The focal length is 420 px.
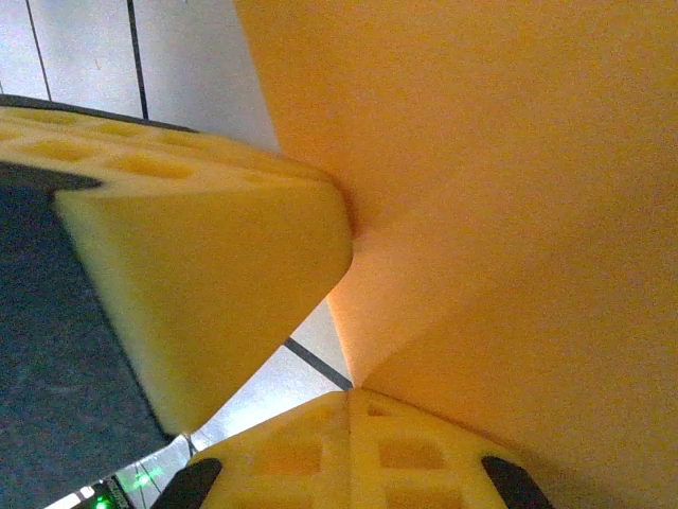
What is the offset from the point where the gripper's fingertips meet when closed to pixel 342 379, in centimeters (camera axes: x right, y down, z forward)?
(-0.1, -0.7, 0.2)

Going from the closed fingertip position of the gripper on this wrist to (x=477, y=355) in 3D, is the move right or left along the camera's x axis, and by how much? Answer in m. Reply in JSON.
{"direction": "right", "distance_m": 0.020}

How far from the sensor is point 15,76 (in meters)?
0.22

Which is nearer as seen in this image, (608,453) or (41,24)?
(608,453)

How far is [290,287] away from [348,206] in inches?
0.86

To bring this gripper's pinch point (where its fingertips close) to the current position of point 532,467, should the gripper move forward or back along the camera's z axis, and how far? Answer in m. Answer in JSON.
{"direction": "back", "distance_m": 0.027}

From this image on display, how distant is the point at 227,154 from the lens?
0.254ft

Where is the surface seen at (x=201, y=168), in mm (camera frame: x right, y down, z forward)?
(-20, -13, 62)

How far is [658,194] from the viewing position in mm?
45

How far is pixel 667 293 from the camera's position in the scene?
47mm

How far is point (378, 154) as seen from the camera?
2.73 inches

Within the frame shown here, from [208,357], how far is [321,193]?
3.0 cm

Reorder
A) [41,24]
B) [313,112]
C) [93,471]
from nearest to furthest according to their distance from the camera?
[93,471], [313,112], [41,24]

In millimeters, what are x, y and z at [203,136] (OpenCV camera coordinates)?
(-28, -26, 87)

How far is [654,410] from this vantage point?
0.05m

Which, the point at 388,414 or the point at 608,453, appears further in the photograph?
the point at 388,414

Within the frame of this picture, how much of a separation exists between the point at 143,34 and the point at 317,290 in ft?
0.31

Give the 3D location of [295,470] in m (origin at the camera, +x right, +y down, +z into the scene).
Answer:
(-0.008, 0.037, 0.072)

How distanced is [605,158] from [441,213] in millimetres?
23

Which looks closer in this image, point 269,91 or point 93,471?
point 93,471

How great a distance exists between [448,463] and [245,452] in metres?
0.03

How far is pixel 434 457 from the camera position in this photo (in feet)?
0.23

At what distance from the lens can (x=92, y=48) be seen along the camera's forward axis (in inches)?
5.47

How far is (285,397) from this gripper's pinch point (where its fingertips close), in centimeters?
2.9

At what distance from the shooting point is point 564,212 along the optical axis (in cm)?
5.2

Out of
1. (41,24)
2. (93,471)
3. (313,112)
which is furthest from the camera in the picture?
(41,24)

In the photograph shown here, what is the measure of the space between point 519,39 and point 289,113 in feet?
0.15
